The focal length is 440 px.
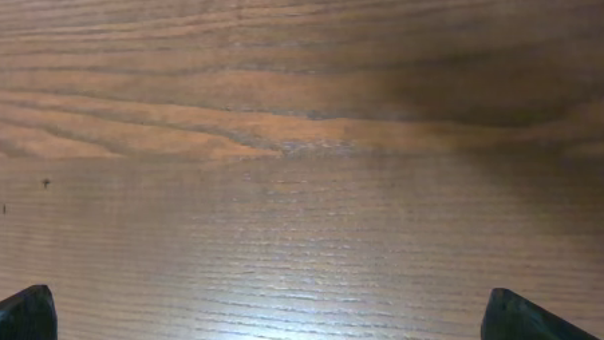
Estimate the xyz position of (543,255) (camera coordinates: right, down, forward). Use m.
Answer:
(0.111, 0.039, 0.210)

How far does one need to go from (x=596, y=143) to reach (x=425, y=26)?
0.099m

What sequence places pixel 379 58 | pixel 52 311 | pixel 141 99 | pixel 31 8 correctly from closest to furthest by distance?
pixel 52 311 → pixel 379 58 → pixel 141 99 → pixel 31 8

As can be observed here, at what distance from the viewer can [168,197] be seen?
254 millimetres

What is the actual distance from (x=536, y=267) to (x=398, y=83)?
11.0cm

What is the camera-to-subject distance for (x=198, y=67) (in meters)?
0.260

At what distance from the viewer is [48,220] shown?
10.64 inches

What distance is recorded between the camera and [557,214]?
210 millimetres

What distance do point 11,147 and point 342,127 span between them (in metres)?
0.228

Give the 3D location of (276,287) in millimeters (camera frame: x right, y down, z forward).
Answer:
(-14, 63, 234)

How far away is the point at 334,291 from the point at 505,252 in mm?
84

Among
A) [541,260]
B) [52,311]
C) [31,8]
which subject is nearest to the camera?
[52,311]

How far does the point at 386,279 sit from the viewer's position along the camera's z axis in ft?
0.731

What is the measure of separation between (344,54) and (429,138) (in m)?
0.065

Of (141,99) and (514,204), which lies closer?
(514,204)

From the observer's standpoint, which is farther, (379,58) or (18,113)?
(18,113)

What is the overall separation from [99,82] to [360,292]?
20.8 cm

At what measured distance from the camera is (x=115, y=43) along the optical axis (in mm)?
275

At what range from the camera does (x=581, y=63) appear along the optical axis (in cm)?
21.6

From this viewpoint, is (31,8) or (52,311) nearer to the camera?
(52,311)

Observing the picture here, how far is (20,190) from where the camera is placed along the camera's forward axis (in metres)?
0.278

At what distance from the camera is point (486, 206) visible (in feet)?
0.712

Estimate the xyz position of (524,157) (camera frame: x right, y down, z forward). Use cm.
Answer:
(10.6, -0.6, 21.7)
